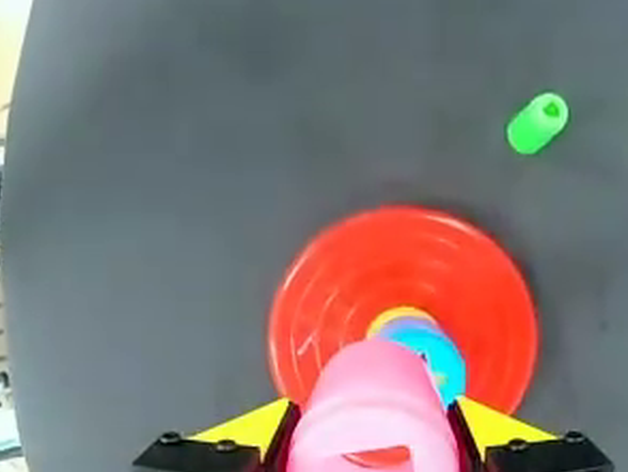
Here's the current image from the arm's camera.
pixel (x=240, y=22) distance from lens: 32.8 cm
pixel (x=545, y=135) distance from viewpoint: 24.6 cm
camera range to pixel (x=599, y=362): 25.8 cm
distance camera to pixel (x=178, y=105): 32.9 cm
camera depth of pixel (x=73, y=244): 33.5 cm
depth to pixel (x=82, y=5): 36.2 cm
